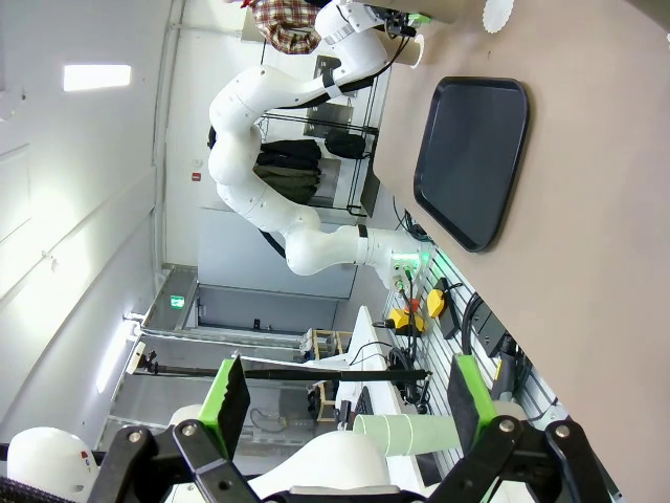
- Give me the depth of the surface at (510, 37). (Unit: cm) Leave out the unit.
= 46.0
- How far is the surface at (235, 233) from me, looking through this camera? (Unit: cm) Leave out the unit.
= 413.5
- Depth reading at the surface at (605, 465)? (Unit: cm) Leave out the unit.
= 25.1
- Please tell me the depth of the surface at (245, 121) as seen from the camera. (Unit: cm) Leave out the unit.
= 77.5
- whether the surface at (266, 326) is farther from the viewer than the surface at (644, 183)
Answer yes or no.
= Yes.
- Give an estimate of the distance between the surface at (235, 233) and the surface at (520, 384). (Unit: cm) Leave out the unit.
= 387.5
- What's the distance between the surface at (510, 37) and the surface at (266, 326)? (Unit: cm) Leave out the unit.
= 504.7
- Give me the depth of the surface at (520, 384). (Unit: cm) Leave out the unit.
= 58.7
